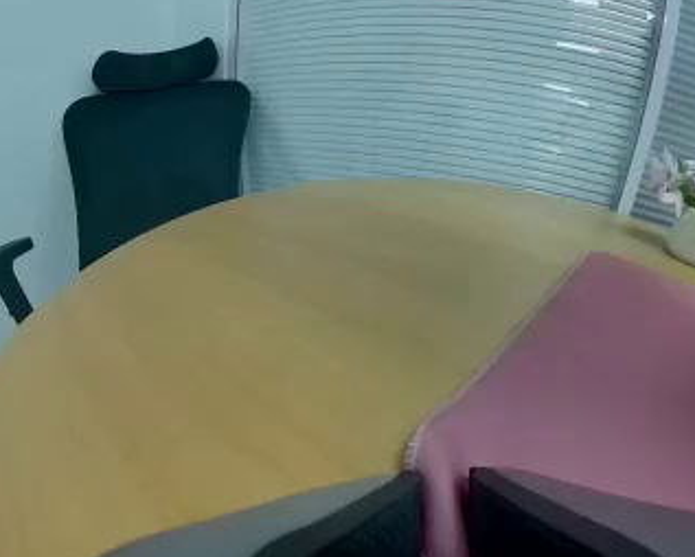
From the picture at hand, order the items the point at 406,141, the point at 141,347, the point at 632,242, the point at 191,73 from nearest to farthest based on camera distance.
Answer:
the point at 141,347, the point at 632,242, the point at 406,141, the point at 191,73

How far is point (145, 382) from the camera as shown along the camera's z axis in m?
0.159

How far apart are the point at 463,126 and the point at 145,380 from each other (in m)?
0.771

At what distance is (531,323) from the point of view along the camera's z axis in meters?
0.198

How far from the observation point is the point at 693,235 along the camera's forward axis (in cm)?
30.0

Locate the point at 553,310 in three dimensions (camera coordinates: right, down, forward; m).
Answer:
(0.150, 0.022, 0.210)

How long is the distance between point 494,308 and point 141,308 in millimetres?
244

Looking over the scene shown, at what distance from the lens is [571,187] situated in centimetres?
63.4

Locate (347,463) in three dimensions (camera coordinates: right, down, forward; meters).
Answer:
(-0.003, 0.071, 0.118)

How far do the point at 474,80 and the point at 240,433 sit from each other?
2.620 feet

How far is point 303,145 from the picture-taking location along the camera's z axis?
93.6 cm

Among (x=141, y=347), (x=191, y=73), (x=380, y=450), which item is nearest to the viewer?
(x=380, y=450)

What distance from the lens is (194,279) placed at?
0.258 meters

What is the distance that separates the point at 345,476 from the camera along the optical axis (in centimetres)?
11.3

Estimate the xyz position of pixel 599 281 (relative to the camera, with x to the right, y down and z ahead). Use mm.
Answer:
(231, -2, 249)

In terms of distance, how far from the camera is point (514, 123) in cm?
65.0

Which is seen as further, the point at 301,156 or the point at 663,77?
the point at 301,156

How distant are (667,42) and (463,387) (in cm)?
83.1

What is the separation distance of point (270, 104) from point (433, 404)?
1005 mm

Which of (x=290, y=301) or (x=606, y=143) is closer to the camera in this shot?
(x=290, y=301)

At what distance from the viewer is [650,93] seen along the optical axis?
1.508 feet

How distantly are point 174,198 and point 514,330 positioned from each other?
90.5 cm

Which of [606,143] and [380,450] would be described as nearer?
[380,450]
